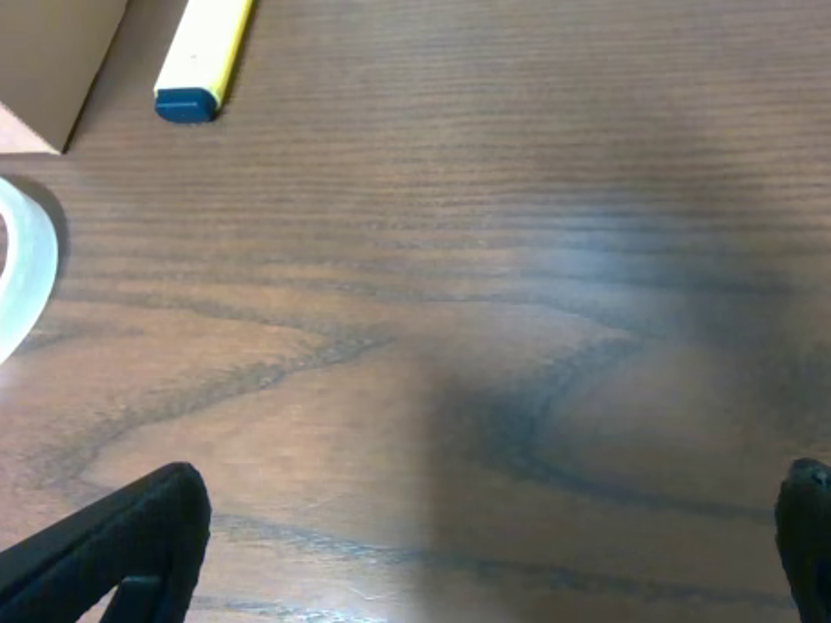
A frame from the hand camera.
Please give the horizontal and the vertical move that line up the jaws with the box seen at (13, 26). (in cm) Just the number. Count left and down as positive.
[17.9, -7.1]
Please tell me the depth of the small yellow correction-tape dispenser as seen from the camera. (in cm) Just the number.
24.4
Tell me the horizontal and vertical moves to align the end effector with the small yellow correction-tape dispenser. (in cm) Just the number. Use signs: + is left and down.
[11.8, -6.6]
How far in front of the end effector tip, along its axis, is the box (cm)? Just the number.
16.9
